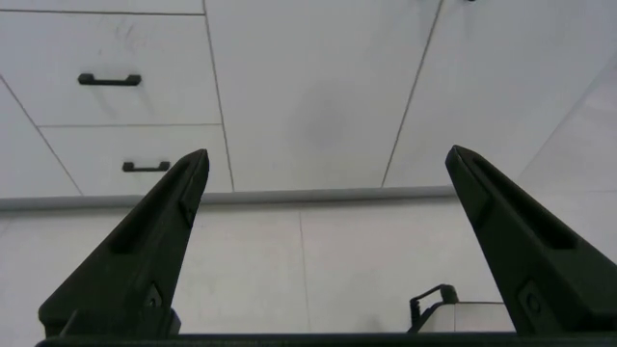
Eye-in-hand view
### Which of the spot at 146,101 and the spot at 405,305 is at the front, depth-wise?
The spot at 146,101.

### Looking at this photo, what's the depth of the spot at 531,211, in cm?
9.0 cm.

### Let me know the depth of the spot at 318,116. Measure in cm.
63.7 cm.

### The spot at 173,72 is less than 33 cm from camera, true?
No.

